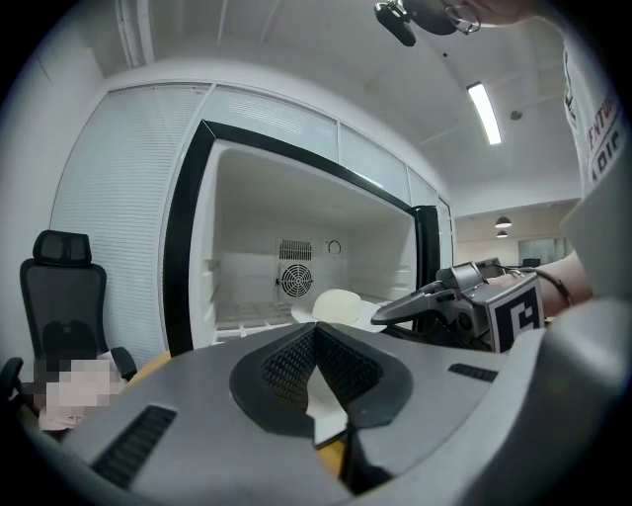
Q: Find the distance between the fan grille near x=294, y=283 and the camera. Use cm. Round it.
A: 34cm
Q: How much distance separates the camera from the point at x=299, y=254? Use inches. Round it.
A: 14in
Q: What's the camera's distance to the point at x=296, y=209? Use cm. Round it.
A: 25cm
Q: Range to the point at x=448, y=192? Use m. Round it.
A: 2.42m
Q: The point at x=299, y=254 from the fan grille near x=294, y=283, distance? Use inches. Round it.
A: 3in
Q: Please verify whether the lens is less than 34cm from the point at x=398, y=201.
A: yes
